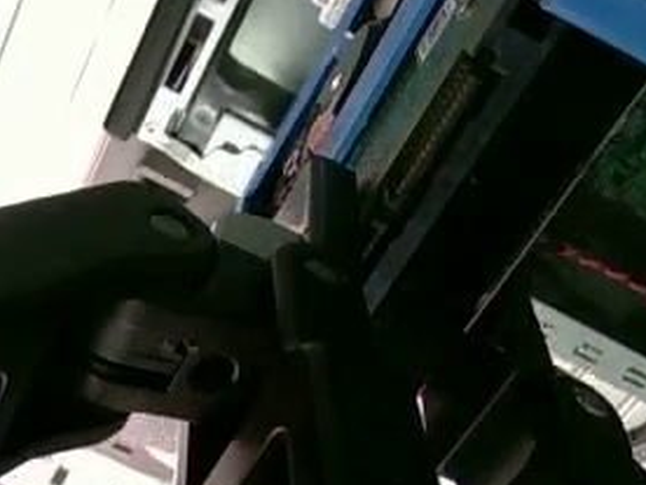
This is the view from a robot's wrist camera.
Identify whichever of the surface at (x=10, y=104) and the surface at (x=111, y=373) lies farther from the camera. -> My answer is the surface at (x=10, y=104).
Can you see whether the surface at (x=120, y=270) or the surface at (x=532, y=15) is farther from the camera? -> That's the surface at (x=532, y=15).
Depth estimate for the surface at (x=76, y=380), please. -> Approximately 10 centimeters.
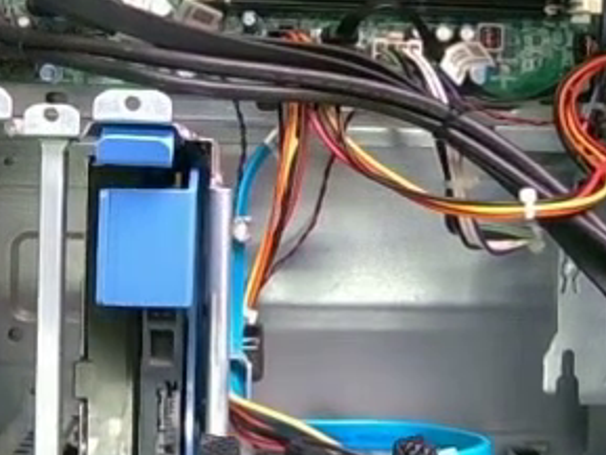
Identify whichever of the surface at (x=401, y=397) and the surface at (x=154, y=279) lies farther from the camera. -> My answer is the surface at (x=401, y=397).
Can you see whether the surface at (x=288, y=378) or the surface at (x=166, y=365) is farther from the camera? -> That's the surface at (x=288, y=378).
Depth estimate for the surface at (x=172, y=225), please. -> Approximately 18 centimeters.
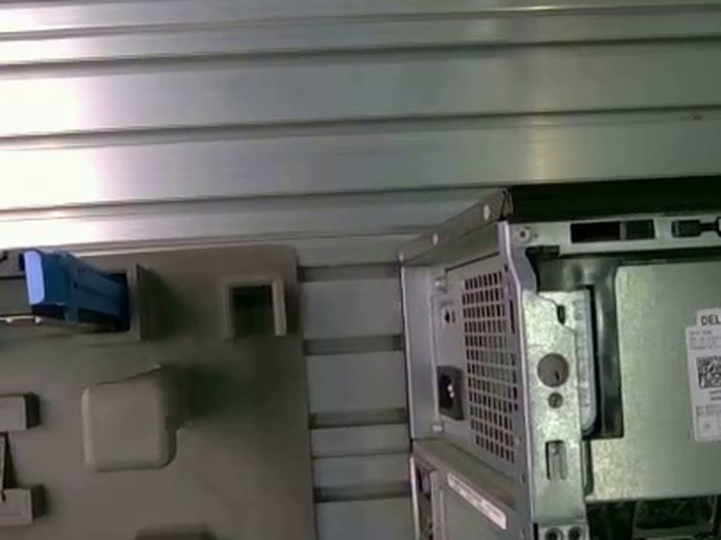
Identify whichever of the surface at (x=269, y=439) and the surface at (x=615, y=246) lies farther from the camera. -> My answer is the surface at (x=269, y=439).
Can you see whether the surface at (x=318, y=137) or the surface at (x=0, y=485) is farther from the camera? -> That's the surface at (x=318, y=137).
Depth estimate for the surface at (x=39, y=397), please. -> Approximately 35 centimeters.
